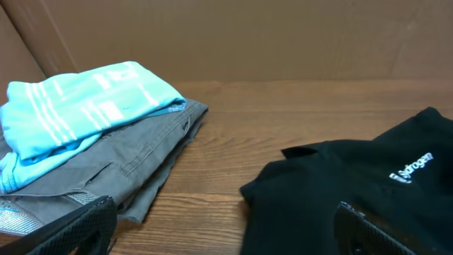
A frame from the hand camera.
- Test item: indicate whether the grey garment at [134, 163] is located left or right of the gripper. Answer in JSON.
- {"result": "left"}
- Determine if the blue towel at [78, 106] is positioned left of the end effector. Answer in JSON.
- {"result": true}
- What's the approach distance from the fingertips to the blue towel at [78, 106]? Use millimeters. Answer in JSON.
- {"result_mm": 226}
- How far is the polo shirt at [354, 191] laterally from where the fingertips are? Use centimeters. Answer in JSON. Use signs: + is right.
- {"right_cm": 14.7}
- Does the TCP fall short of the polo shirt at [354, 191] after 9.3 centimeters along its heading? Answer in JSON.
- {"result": true}
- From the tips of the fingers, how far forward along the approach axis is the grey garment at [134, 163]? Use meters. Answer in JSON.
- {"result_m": 0.146}
